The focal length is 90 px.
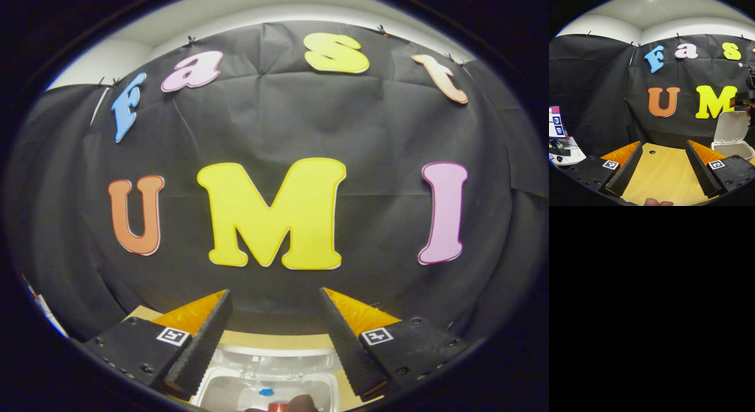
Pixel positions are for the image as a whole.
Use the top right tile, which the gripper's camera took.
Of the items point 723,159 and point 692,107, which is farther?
point 692,107

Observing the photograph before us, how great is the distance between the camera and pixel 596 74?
0.673m

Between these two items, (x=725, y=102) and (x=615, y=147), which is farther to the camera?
(x=615, y=147)

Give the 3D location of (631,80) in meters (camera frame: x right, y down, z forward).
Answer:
(-0.212, -0.259, 0.900)

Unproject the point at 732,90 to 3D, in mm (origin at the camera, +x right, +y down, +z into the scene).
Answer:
(623, -116, 504)

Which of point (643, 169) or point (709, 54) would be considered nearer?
point (643, 169)

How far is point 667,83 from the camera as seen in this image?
0.786 metres

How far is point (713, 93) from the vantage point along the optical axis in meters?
0.592

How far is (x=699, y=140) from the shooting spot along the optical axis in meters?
0.604

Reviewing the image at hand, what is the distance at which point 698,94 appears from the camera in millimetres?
651

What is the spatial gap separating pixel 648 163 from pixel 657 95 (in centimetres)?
63.7

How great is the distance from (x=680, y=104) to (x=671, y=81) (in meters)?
0.252

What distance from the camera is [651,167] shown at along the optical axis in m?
0.460

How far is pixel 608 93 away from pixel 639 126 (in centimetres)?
46.9

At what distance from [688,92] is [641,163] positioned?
720mm

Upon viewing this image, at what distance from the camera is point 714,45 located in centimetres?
54.8

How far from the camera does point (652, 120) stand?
811 mm
